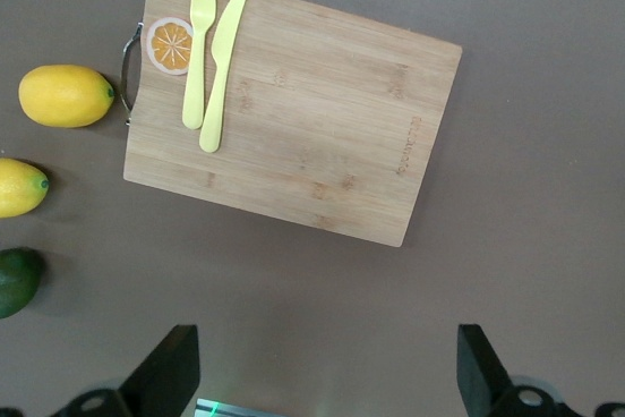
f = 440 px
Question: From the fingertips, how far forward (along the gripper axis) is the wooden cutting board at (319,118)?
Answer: About 321 mm

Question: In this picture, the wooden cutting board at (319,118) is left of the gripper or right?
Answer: Left

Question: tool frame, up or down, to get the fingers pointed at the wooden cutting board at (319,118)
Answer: Up

